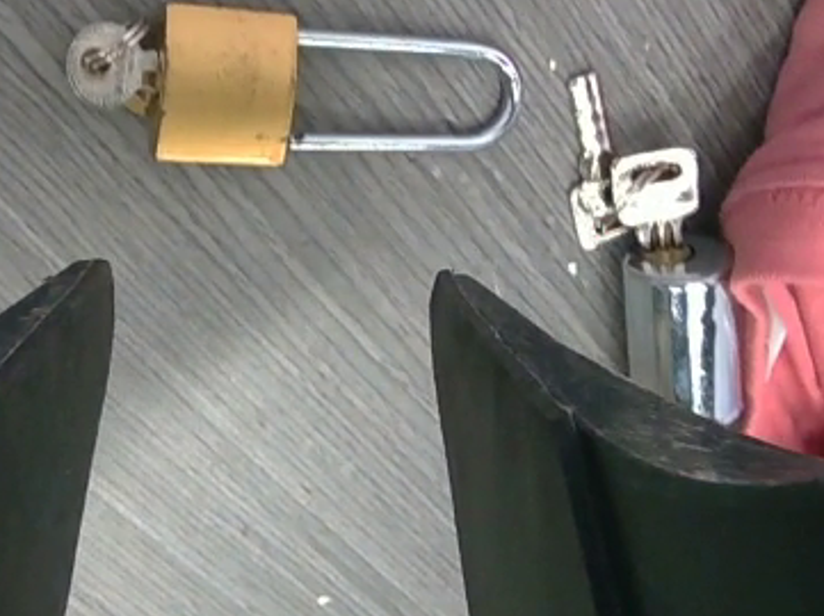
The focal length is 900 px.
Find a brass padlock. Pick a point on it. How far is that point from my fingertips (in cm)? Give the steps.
Where the fingertips would meet: at (267, 286), depth: about 14.9 cm
Brass padlock: at (206, 71), depth: about 16.8 cm
Forward = object depth - fingertip depth = 16.8 - 14.9 = 1.9 cm
Right of the fingertips: about -1.2 cm
Down from the fingertips: about -3.8 cm
Distance = sqrt(forward^2 + right^2 + down^2) = sqrt(1.9^2 + (-1.2)^2 + (-3.8)^2) = 4.4 cm
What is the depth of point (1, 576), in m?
0.09
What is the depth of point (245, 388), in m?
0.20
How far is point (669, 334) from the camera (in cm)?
19.6
